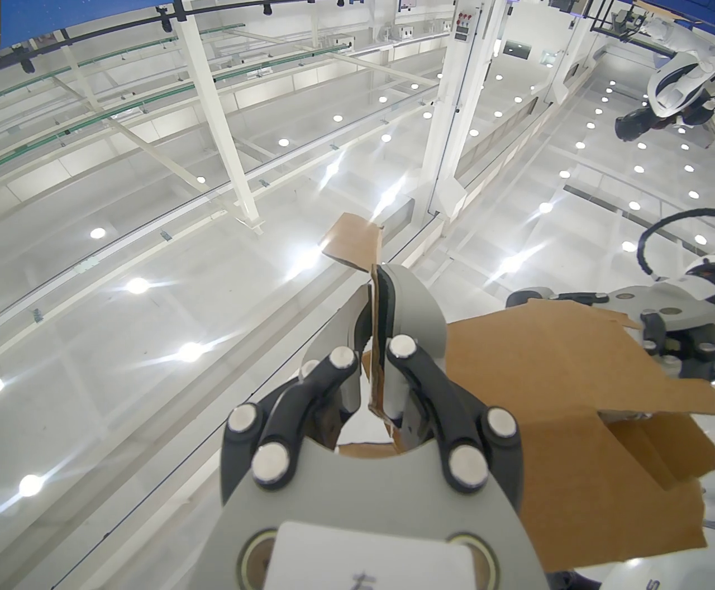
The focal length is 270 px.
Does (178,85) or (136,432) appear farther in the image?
(178,85)

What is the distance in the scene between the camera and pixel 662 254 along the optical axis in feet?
13.086

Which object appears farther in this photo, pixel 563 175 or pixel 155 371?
pixel 563 175

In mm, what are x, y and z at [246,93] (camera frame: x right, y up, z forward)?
(-2206, 3421, 4638)

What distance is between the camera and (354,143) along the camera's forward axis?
5093mm

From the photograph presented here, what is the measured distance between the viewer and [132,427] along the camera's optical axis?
2.773m

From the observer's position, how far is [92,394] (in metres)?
2.774

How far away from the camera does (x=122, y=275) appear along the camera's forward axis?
3.366m

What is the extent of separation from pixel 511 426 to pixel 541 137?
748.3cm

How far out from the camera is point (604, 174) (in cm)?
488.9

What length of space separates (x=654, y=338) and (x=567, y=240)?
521.3 centimetres

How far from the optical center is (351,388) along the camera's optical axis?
3.45 inches

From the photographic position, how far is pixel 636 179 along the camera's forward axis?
185.23 inches

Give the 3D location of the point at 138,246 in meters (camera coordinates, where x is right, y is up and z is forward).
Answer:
(-3.140, 0.503, 3.451)

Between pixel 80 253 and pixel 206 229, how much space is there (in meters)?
1.734

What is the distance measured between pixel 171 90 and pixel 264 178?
2159 mm

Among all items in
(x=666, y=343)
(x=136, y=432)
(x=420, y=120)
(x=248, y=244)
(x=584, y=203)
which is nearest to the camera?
(x=666, y=343)

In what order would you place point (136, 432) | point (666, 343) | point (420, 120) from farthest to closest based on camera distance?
point (420, 120)
point (136, 432)
point (666, 343)

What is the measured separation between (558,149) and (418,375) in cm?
715.0

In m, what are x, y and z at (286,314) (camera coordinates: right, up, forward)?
(-1.127, -0.435, 3.736)

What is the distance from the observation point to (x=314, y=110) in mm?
5435

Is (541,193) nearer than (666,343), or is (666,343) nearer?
(666,343)

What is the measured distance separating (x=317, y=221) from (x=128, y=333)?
9.642ft
